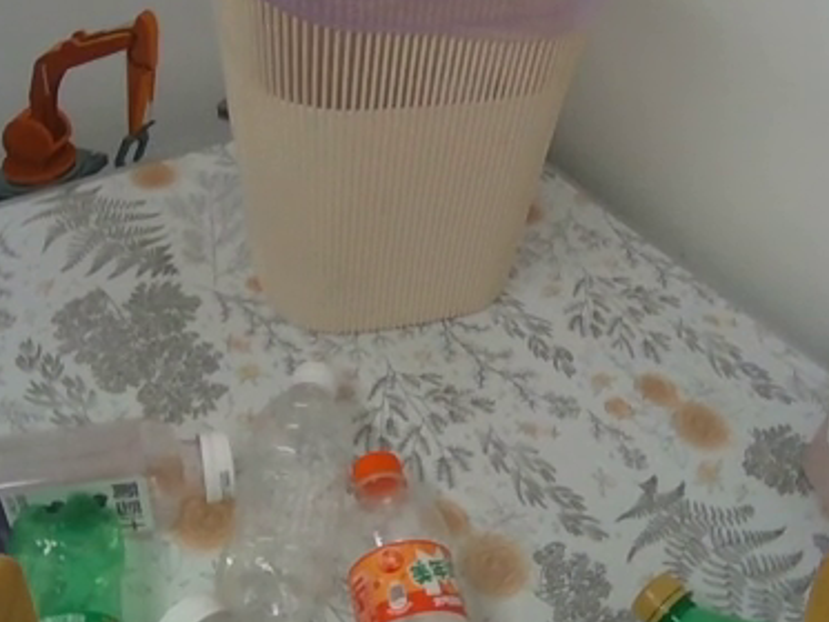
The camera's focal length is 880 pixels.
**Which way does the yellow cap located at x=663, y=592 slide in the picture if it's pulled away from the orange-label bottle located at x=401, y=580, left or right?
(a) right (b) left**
a

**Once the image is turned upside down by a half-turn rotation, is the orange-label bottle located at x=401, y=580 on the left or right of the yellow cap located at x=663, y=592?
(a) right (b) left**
a

